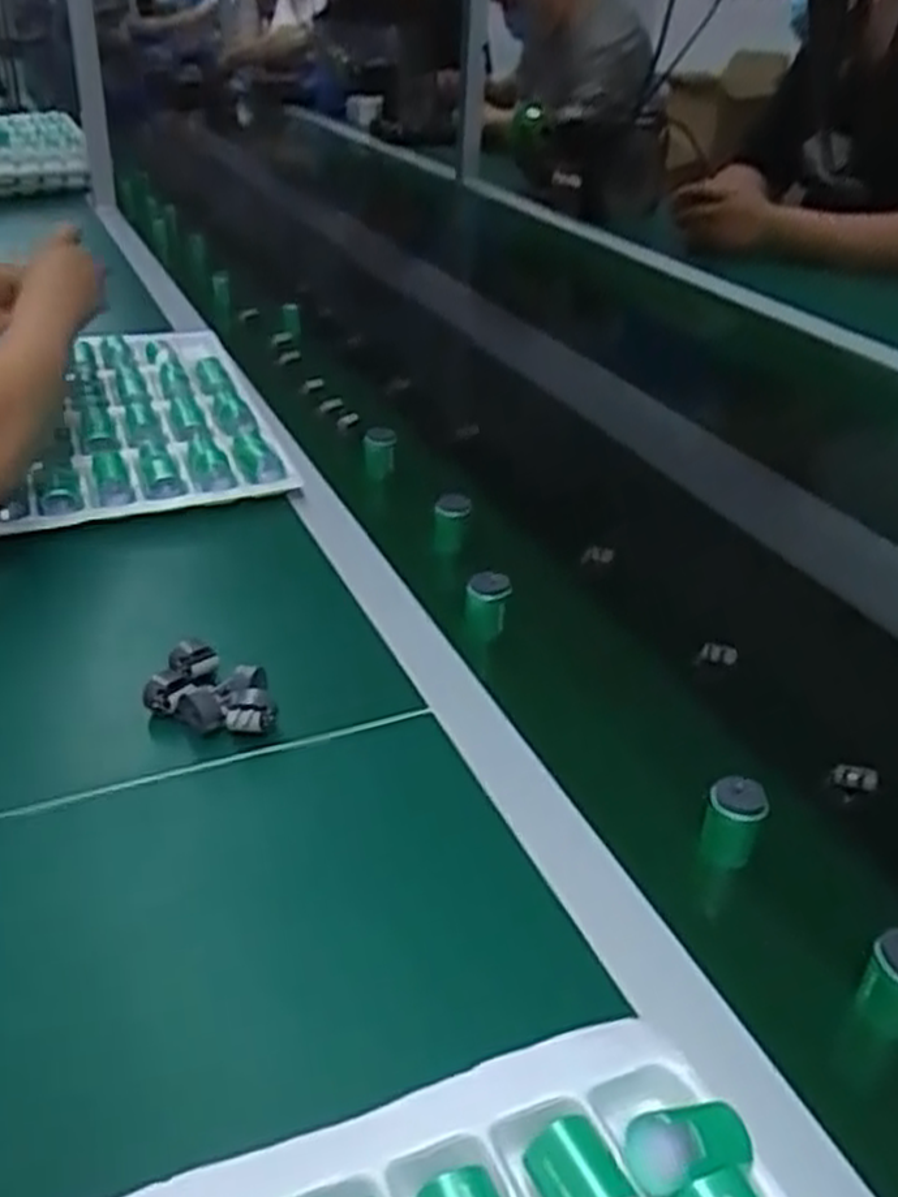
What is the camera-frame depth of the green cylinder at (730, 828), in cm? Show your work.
Opposite edges: (746, 777), (718, 868)
Real span across the view ≈ 5.1 cm
Span in the image = √((746 − 718)² + (868 − 777)²) = 95 px
Focal length ≈ 1020 px
Distance = focal length × real span ÷ span in the image = 1020 × 5.1 ÷ 95 = 54.8 cm
